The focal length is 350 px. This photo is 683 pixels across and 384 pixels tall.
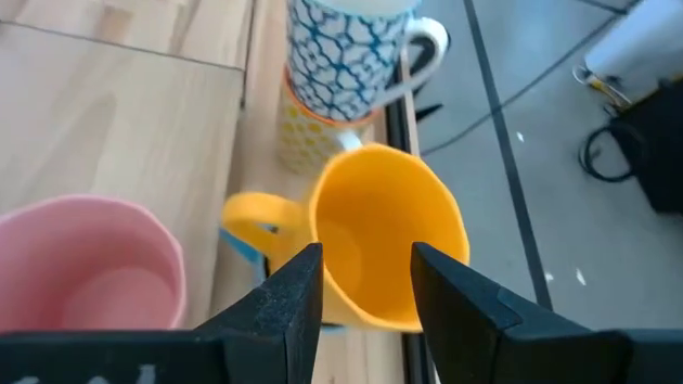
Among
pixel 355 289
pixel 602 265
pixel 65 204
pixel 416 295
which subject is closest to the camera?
pixel 416 295

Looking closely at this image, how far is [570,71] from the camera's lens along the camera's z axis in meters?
2.350

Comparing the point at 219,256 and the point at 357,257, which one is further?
the point at 219,256

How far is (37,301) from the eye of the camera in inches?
7.10

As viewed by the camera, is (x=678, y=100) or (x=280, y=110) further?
(x=678, y=100)

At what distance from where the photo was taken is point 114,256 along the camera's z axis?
0.217 m

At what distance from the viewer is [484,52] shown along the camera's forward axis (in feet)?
7.001

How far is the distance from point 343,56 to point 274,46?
24.4 centimetres

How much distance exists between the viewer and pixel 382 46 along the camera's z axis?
0.721 ft

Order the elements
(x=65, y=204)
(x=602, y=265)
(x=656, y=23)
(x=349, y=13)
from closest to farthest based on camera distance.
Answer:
(x=65, y=204) < (x=349, y=13) < (x=602, y=265) < (x=656, y=23)

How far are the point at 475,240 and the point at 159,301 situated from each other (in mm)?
1417

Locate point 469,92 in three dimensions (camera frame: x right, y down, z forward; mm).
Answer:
(692, -535, 1914)

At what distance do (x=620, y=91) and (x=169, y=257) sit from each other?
3.073 m

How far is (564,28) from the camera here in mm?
2573

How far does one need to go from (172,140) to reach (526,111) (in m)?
2.124

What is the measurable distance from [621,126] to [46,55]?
2518 mm

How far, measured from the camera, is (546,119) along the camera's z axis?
202.7 centimetres

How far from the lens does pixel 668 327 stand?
1.607 meters

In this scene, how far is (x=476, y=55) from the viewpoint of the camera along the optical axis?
2092 millimetres

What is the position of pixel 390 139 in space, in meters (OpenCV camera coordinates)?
(0.057, -0.061, 0.413)

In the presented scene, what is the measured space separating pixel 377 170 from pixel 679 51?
2.962m

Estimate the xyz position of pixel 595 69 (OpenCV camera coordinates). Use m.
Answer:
(1.711, -0.821, 2.383)

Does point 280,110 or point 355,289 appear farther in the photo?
point 280,110
